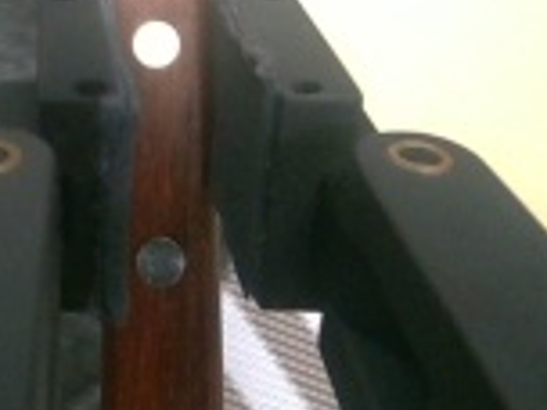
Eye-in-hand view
### Find the distance between the spot at pixel column 469, row 257 and the spot at pixel column 174, row 386. [millimeters] Return JSON.
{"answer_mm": 43}

### farther from camera: the spot at pixel column 397, row 44 than the spot at pixel column 469, row 257? Return JSON.
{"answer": true}

### Work out whether the spot at pixel column 318, row 98 or the spot at pixel column 484, row 41 is the more distant one. Return JSON.
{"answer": "spot at pixel column 484, row 41"}

### Looking at this photo, what's the depth of the spot at pixel column 246, row 178? [millimeters] Return JSON.
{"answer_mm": 91}

### How far away from the viewer does the spot at pixel column 163, row 8 sit? [millimeters] Return JSON.
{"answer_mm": 101}

### What's the range from the camera to the spot at pixel column 174, row 386? [millimeters] Return JSON.
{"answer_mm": 98}

### how far away is the spot at pixel column 318, row 98 from the spot at pixel column 397, row 44
[millimeters] Return JSON.
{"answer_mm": 135}

### Give me the direct distance from the spot at pixel column 246, row 178 to the spot at pixel column 484, row 41. [millimeters] Return JSON.
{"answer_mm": 150}

